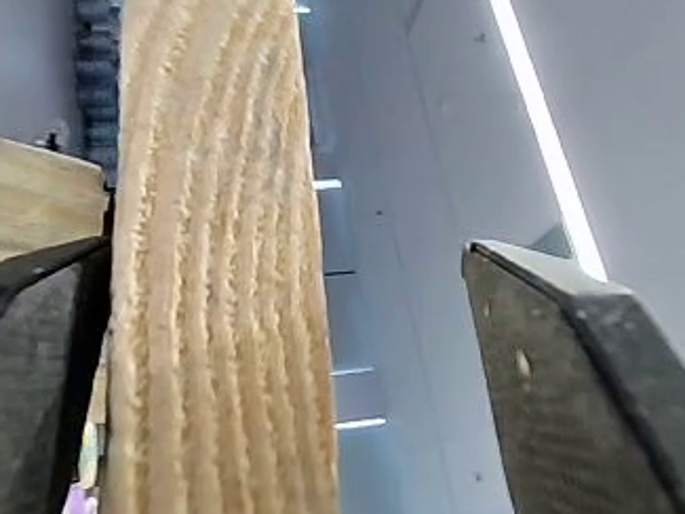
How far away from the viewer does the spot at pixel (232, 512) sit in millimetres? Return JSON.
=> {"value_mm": 76}
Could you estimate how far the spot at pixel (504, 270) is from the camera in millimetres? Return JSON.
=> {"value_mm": 90}
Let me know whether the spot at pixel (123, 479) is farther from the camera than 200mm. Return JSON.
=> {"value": false}
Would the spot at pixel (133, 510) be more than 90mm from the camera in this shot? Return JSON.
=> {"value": false}
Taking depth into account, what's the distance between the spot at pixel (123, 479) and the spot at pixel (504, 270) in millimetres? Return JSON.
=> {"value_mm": 56}
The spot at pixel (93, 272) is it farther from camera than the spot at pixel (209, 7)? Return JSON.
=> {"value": false}
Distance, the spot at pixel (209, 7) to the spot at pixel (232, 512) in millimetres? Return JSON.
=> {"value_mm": 78}
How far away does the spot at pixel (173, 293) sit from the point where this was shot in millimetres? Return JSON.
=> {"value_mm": 84}
